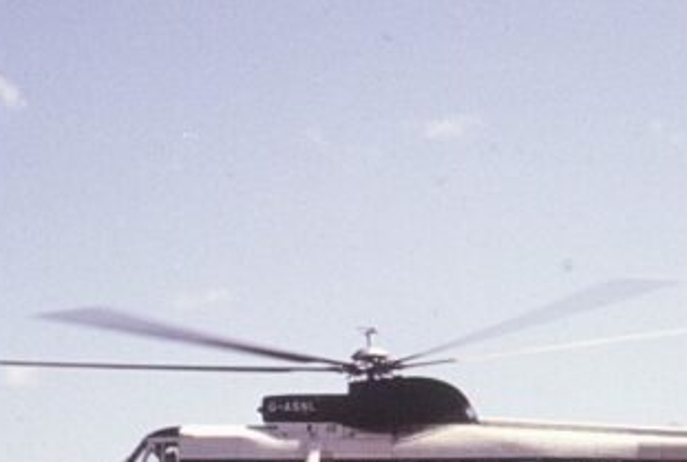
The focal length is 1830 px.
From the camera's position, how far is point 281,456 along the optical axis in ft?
150

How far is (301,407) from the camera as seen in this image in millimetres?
45984

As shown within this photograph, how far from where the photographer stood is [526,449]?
45.5m

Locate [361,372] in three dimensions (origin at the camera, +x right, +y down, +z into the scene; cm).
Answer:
(44, 355, 4572)

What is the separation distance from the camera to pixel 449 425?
45824 millimetres

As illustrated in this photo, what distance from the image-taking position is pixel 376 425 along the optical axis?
45.2m

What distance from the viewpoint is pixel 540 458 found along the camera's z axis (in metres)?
45.6

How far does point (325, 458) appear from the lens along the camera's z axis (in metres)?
45.3

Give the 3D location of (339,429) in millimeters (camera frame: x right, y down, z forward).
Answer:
(-108, 4963, 45485)

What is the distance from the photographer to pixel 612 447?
150 feet

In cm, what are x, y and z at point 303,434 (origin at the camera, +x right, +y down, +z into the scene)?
(-99, 510, 4574)

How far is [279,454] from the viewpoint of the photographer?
45786 mm
